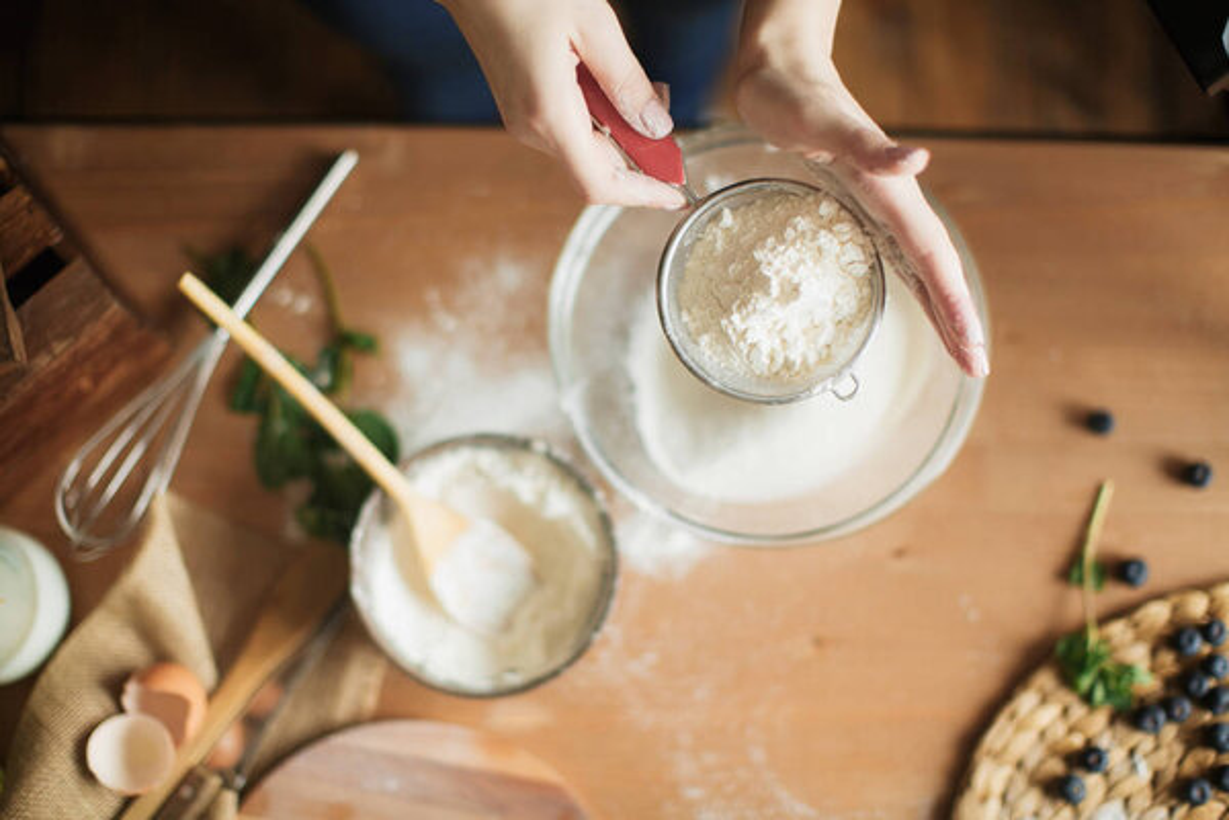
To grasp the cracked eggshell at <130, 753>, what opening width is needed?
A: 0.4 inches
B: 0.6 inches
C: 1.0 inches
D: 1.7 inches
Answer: D
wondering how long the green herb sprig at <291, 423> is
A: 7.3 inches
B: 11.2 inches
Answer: A
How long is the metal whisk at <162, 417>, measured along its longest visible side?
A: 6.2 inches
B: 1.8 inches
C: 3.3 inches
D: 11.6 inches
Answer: D
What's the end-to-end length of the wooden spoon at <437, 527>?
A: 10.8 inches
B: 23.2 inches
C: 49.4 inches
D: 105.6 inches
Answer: A
